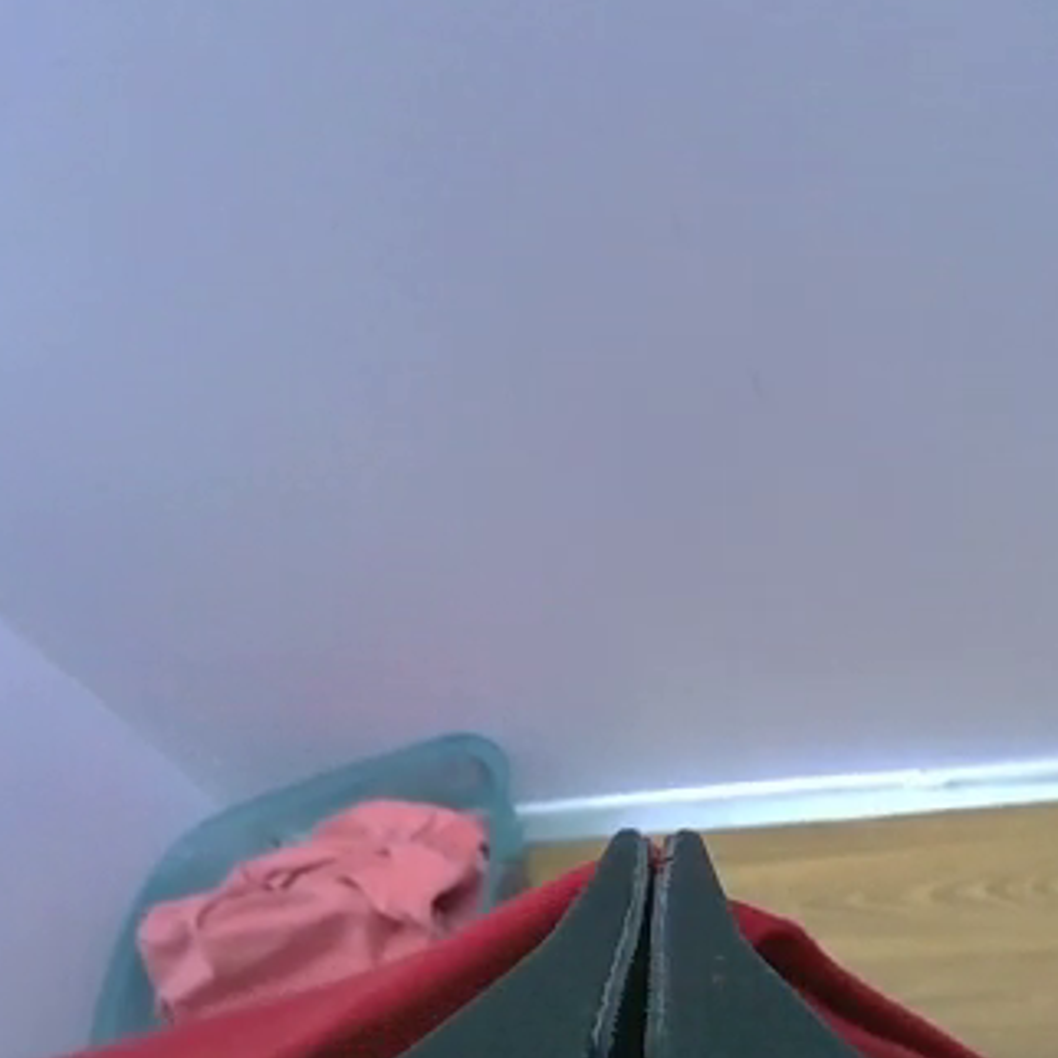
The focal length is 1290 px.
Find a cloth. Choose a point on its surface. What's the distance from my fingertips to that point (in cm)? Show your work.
Where the fingertips would meet: pixel (656, 854), depth ≈ 14.9 cm
Cloth: pixel (382, 882), depth ≈ 93.9 cm
Ahead = object depth − fingertip depth = 93.9 − 14.9 = 79.0 cm
Right of the fingertips ≈ -23.1 cm
Down from the fingertips ≈ 12.5 cm
Distance = √(ahead² + right² + down²) = √(79.0² + (-23.1)² + 12.5²) = 83.3 cm
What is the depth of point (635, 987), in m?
0.10
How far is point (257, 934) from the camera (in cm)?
91.4
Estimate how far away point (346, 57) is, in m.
0.57
